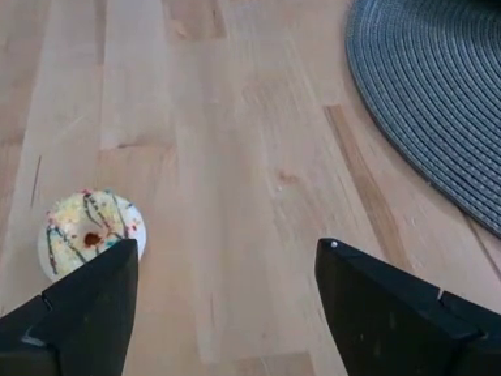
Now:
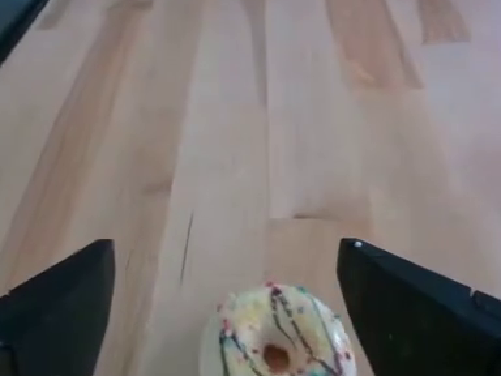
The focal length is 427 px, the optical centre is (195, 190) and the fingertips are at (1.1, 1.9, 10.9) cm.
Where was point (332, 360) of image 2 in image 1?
[122, 232]
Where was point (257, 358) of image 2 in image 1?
[76, 240]
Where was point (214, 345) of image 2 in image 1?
[44, 236]
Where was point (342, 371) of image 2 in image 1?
[128, 237]
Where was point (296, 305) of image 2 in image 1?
[101, 201]
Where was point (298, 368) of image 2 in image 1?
[101, 241]
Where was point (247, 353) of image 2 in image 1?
[66, 237]
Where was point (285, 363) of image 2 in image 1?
[96, 241]
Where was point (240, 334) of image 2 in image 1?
[62, 226]
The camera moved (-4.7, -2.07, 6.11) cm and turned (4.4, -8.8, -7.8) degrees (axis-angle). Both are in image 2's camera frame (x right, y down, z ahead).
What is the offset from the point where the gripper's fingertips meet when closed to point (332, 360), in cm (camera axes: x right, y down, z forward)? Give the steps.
Match in image 1: (122, 232)
Lens distortion: small
With the camera's turn undone = (122, 232) rotated by (-4.4, 8.8, 7.8) degrees = (181, 259)
Shift in x = 181 - 332 = -151 px
Pixels from centre = 181 - 195 = -14 px
Depth = (focal length × move right - pixels from centre × move ahead) / shift = (427 × (-4.7) - (-14) × 6.11) / (-151) = (-2006.9 - (-85.54)) / (-151) = -1921.36 / (-151) = 12.7 cm
Right of the camera = (x - centre x) × depth / focal length = (332 - 195) × 12.7 / 427 = 4.1 cm
Down from the camera = (y - centre y) × depth / focal length = (360 - 190) × 12.7 / 427 = 5.1 cm
Offset = (right, down, depth) - fingertips = (4.1, 5.1, 12.7) - (1.1, 1.9, 10.9) = (3.0, 3.2, 1.8) cm
Between the fingers? no
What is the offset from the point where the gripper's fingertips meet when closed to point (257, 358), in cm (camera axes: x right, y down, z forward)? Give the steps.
Match in image 1: (76, 240)
Lens distortion: small
With the camera's turn undone = (76, 240) rotated by (-4.4, 8.8, 7.8) degrees = (136, 259)
Shift in x = 136 - 257 = -121 px
Pixels from centre = 136 - 195 = -59 px
Depth = (focal length × move right - pixels from centre × move ahead) / shift = (427 × (-4.7) - (-59) × 6.11) / (-121) = (-2006.9 - (-360.49)) / (-121) = -1646.41 / (-121) = 13.6 cm
Right of the camera = (x - centre x) × depth / focal length = (257 - 195) × 13.6 / 427 = 2.0 cm
Down from the camera = (y - centre y) × depth / focal length = (358 - 190) × 13.6 / 427 = 5.4 cm
Offset = (right, down, depth) - fingertips = (2.0, 5.4, 13.6) - (1.1, 1.9, 10.9) = (0.9, 3.5, 2.7) cm
Between the fingers? no
